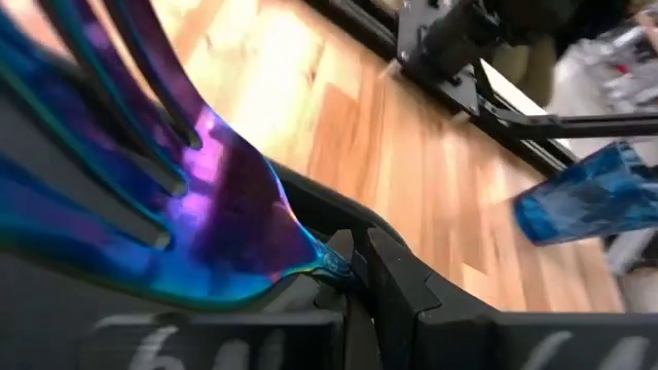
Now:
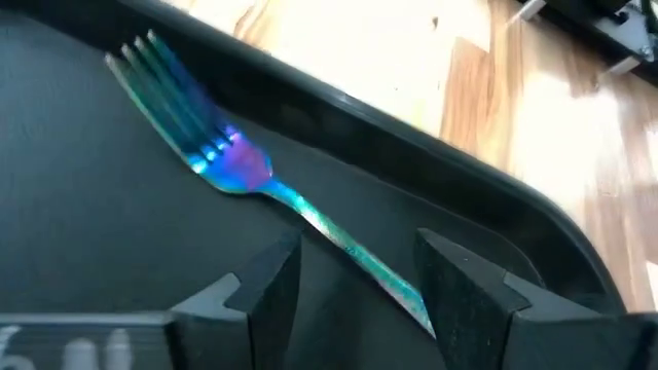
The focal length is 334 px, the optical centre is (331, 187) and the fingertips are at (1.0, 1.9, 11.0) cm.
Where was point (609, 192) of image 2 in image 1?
[441, 214]
